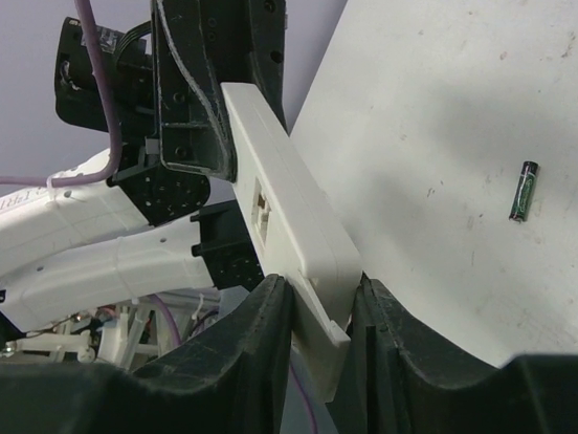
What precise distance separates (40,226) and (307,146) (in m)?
0.382

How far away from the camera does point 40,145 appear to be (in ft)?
2.191

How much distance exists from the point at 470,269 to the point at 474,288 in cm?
1.6

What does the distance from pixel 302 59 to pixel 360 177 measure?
0.928 ft

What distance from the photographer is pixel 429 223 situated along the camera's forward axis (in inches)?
15.73

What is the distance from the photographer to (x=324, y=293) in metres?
0.131

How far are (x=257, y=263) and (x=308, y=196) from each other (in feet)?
0.995

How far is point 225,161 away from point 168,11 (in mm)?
98

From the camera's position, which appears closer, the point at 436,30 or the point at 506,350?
the point at 506,350

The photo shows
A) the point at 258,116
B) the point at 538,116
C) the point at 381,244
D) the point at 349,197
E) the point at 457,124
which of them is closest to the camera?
the point at 258,116

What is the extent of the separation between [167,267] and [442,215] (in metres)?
0.262

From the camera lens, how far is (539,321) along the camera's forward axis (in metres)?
0.282

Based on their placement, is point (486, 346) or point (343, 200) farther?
point (343, 200)

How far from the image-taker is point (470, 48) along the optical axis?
40.7cm

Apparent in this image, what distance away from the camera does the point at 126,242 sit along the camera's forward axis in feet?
1.508

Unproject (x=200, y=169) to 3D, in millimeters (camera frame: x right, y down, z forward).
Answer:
(-46, -25, 245)

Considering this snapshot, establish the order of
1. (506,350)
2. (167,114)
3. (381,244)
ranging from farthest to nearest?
(381,244) → (506,350) → (167,114)

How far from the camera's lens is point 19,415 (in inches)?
1.28

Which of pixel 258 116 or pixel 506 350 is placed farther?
pixel 506 350

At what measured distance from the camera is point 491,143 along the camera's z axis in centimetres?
35.6

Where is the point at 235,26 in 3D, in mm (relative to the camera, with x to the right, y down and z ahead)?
(-30, -107, 261)

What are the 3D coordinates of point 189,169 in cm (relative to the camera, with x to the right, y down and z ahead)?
(-5.4, -2.6, 25.7)

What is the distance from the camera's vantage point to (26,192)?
41.0cm
